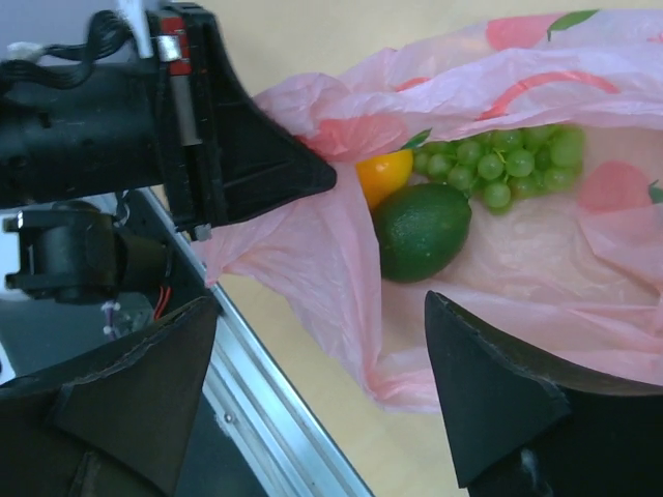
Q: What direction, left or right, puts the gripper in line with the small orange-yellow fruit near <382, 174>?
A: Relative to the end effector, the small orange-yellow fruit near <382, 174> falls on the right.
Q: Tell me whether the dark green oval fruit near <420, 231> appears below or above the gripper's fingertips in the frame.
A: In the frame, the dark green oval fruit near <420, 231> is above the gripper's fingertips.
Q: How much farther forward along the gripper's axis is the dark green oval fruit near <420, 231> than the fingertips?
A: The along-axis distance from the fingertips to the dark green oval fruit near <420, 231> works out to 113 mm.
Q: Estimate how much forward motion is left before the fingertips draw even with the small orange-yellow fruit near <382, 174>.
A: The remaining forward travel before the fingers are even with the small orange-yellow fruit near <382, 174> is 155 mm.
